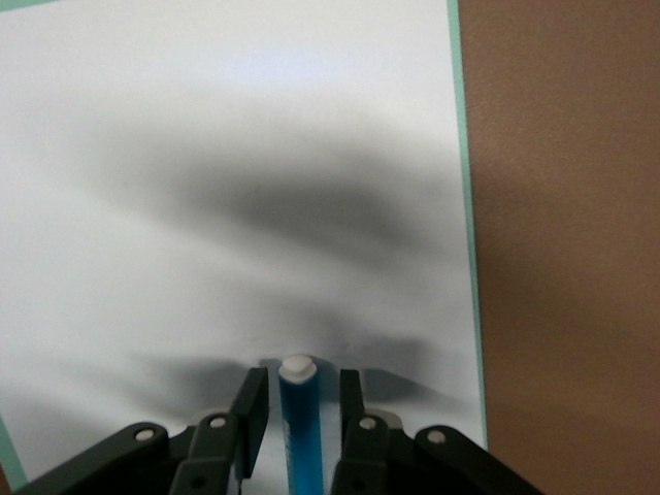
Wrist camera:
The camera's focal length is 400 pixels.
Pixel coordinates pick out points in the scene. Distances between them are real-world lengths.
(1) How long would a straight line from the point at x=157, y=54 to the point at x=205, y=257 be?
Solution: 7.6 cm
(2) In this image, is the blue marker near x=299, y=429 over 30 cm away from the camera?
Solution: no
(3) Tell me how far into the scene the point at x=600, y=102 sits, measured from the camera.
Solution: 14.3 cm
(4) What's the z-distance of the point at x=114, y=178 from the camera?
Solution: 15.1 cm
